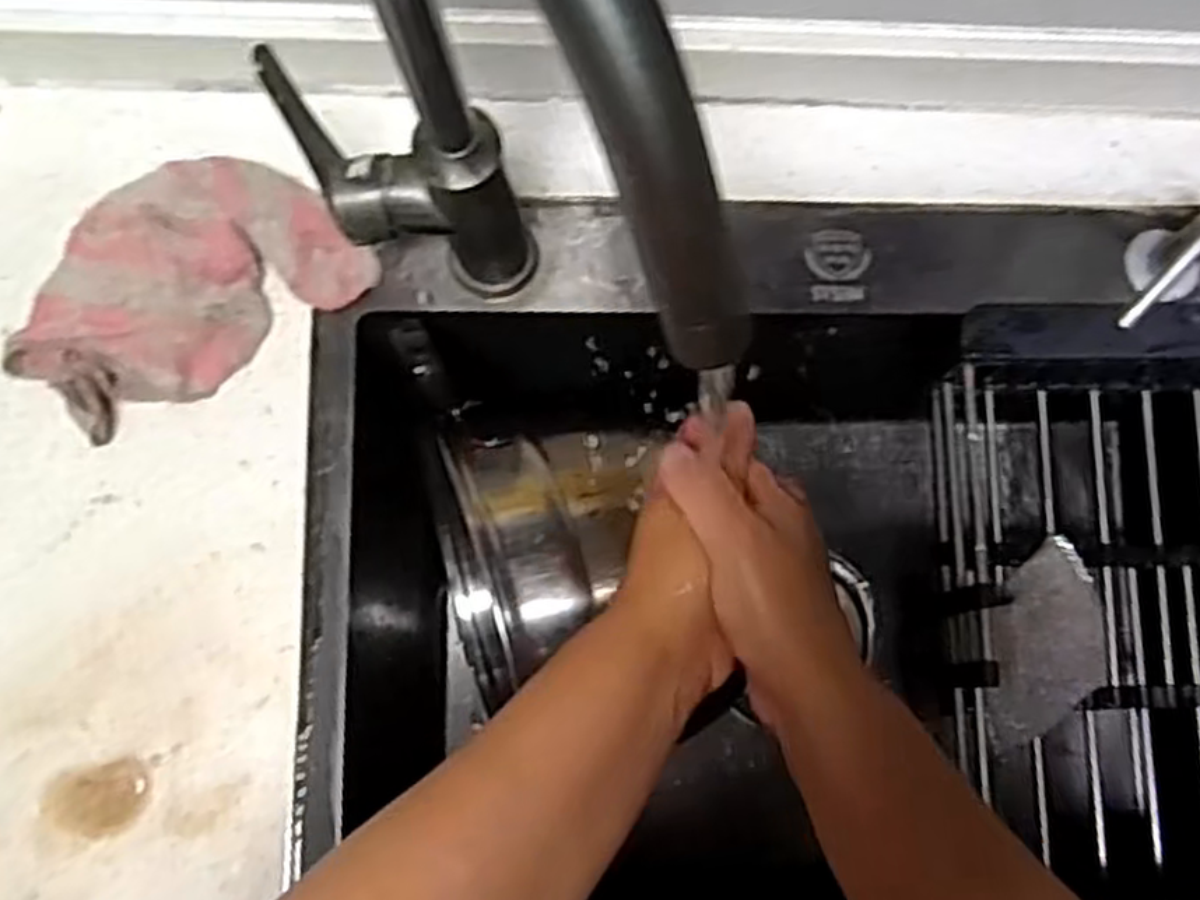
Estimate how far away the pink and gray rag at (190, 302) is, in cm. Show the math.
Endpoints: (10, 376), (305, 184)
Real size ≈ 18.6 cm
Size in pixels = √((305 − 10)² + (376 − 184)²) = 352 px
Focal length ≈ 1040 px
Depth = focal length × real size / size in pixels = 1040 × 18.6 / 352 = 55.0 cm
